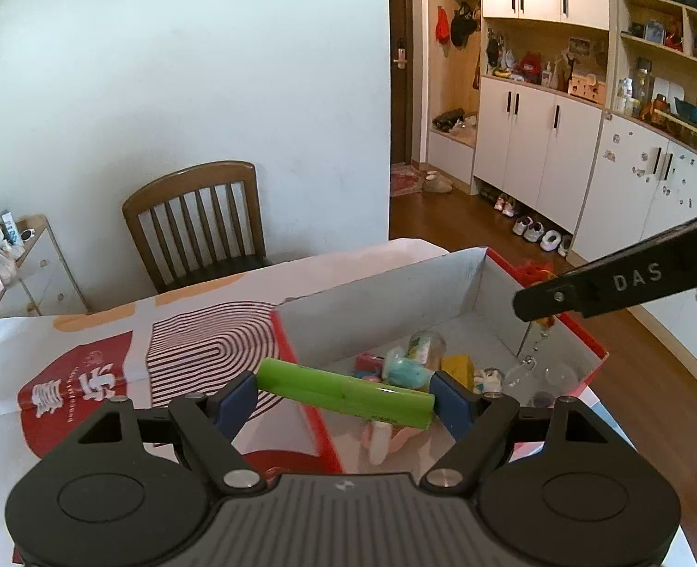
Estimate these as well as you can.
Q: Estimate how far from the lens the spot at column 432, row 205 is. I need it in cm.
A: 249.9
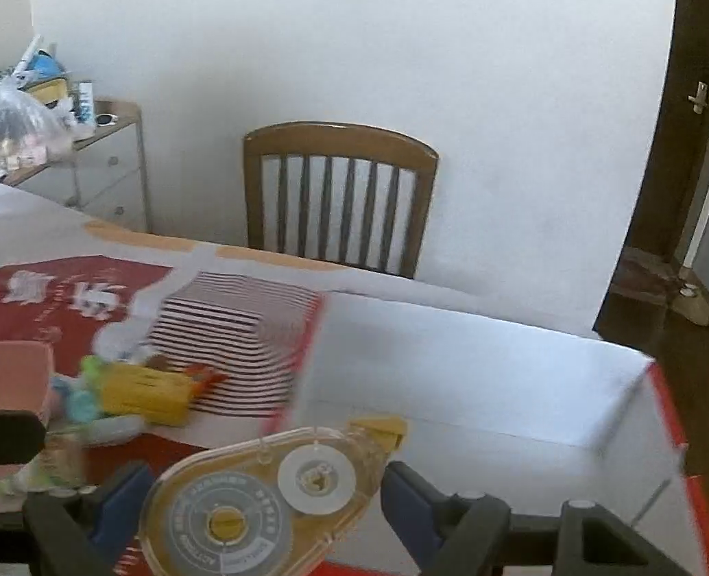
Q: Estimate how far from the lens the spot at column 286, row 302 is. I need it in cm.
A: 54.4
